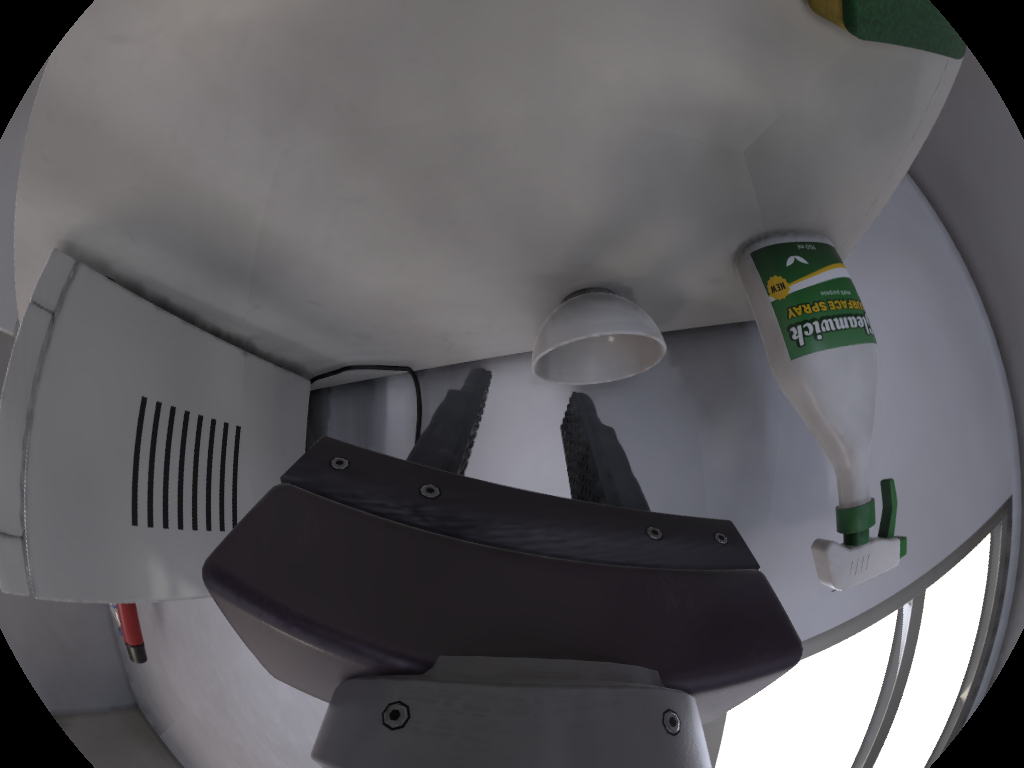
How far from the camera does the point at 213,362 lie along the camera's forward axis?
0.809ft

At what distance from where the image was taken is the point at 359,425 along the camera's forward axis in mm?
439

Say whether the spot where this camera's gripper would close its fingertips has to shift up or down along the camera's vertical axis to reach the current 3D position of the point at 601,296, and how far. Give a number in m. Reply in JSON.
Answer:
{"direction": "up", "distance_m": 0.076}

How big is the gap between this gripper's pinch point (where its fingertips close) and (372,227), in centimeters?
14.3

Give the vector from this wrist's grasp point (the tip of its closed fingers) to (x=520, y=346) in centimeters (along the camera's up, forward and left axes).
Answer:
(5.1, 19.2, -0.1)

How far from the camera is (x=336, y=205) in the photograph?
16.3 cm

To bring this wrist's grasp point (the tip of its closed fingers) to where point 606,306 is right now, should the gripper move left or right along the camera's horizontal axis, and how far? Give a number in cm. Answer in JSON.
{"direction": "right", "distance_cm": 6.0}

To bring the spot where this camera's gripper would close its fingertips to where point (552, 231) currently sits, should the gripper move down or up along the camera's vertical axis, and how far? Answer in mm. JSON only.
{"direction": "up", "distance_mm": 108}

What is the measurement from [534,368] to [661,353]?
10.8 centimetres

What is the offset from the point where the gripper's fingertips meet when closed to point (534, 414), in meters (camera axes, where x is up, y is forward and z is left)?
(-0.025, 0.197, -0.017)

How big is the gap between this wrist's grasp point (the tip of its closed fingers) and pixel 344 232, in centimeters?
15.6

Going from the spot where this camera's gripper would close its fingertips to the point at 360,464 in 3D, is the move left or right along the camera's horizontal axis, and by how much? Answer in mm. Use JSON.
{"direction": "left", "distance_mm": 41}

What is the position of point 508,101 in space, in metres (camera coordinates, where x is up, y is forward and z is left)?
(0.127, 0.117, 0.002)

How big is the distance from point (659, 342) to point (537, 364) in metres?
0.104

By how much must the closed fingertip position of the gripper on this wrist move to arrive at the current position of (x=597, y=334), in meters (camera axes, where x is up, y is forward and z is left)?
(0.043, 0.040, -0.050)

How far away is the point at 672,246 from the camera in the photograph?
0.219 metres

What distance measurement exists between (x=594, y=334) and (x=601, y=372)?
11.0 centimetres

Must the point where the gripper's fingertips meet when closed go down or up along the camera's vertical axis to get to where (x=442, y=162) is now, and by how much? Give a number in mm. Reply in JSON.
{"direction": "up", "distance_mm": 123}

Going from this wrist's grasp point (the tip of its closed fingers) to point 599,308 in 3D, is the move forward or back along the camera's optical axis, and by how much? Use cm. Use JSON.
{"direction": "forward", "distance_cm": 5.0}

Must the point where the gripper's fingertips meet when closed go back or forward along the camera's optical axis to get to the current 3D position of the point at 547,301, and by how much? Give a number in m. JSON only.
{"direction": "forward", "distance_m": 0.105}
